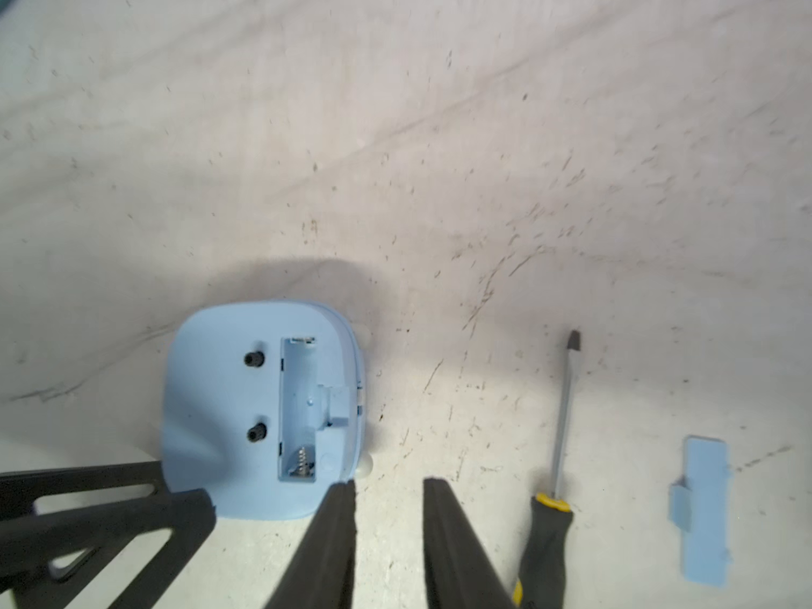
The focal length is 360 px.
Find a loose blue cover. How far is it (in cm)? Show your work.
Pixel: (702, 510)
Opposite edges: (669, 510), (727, 511)
Span in pixels = sqrt((727 - 669)^2 + (511 - 510)^2) = 58 px
Actual span ≈ 2.5 cm
Distance = focal length * actual span / span in pixels = 360 * 2.5 / 58 = 15.5 cm
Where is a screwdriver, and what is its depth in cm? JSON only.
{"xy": [554, 482], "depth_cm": 17.3}
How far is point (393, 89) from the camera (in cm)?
21.4
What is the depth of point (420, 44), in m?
0.216
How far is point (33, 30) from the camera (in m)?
0.264
